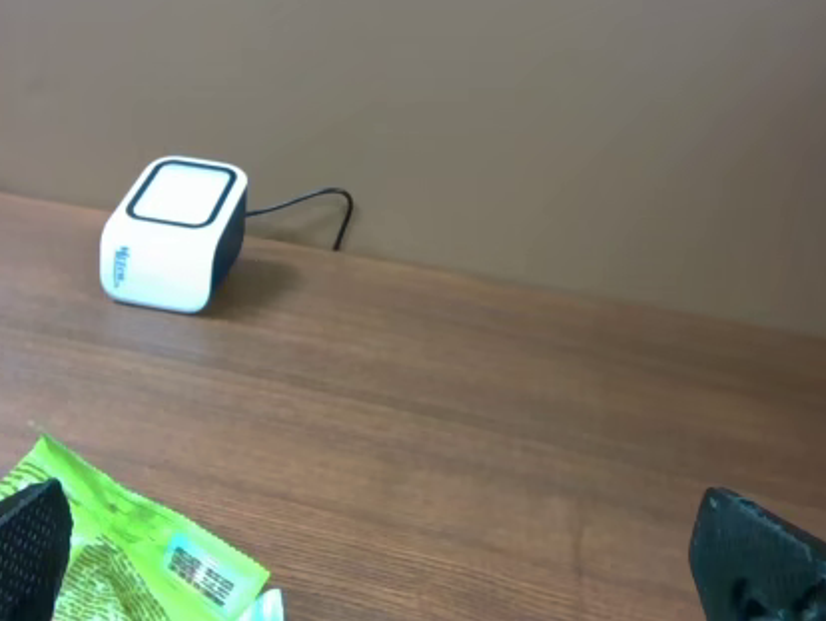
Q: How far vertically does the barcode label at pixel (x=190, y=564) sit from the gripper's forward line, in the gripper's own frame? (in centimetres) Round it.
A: down by 15 centimetres
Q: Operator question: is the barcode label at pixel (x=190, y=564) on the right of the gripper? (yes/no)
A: no
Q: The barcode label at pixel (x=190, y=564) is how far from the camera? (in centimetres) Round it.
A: about 27 centimetres
